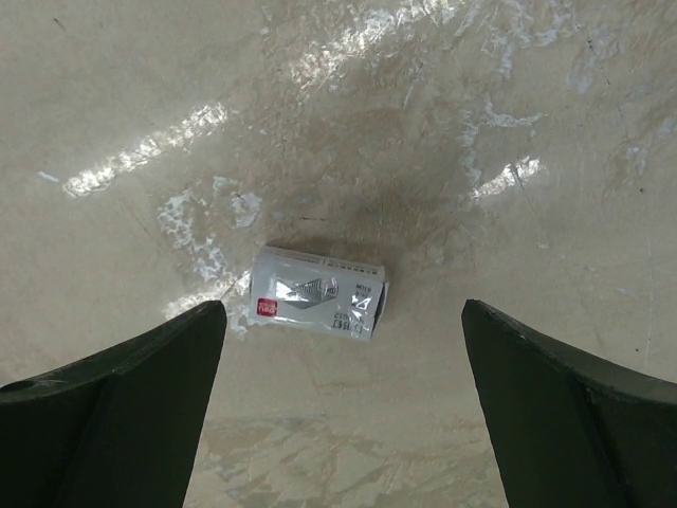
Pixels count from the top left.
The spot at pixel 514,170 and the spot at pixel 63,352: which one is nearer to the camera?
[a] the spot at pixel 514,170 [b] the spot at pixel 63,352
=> a
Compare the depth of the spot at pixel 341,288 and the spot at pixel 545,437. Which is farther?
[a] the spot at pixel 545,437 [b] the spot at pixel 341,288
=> b
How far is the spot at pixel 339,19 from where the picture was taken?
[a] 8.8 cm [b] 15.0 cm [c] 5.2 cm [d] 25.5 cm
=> b
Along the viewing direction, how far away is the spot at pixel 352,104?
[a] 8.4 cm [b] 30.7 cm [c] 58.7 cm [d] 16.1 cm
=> d
